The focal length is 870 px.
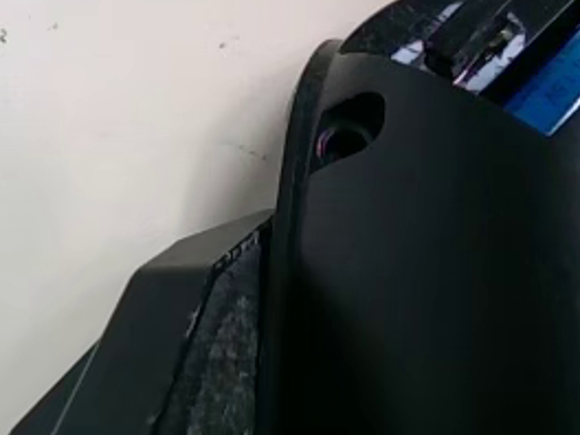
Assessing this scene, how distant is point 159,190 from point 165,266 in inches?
1.97

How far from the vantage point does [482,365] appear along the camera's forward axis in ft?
0.259

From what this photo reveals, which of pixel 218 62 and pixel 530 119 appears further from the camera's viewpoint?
pixel 218 62

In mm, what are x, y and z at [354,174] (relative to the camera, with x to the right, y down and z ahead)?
(7, -5, 91)

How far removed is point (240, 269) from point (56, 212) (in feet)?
0.177

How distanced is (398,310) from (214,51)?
68 mm

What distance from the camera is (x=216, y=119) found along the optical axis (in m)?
0.130

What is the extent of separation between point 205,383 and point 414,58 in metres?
0.048

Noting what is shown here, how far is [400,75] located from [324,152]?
0.040 ft

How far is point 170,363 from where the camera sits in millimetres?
66

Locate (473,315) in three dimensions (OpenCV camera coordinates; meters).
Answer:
(0.017, 0.009, 0.081)

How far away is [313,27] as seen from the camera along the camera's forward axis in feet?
0.448

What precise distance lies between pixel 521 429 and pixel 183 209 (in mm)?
63

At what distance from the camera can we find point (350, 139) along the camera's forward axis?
0.096 meters

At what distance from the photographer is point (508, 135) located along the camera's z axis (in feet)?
0.291

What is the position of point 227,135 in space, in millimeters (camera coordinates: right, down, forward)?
(-9, -12, 129)

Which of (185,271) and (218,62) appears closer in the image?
(185,271)

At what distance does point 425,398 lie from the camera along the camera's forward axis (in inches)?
3.11

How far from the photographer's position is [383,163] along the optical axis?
0.299ft

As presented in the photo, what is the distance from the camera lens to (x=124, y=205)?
0.414 ft
